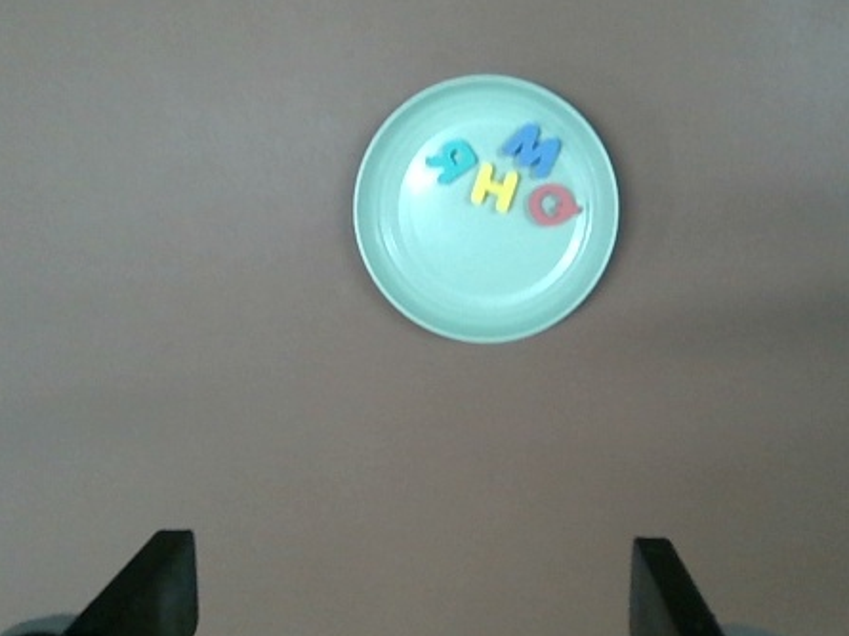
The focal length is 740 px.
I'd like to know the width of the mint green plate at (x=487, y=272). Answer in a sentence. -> To fit around the mint green plate at (x=487, y=272), the fingers should spread 0.199 meters.
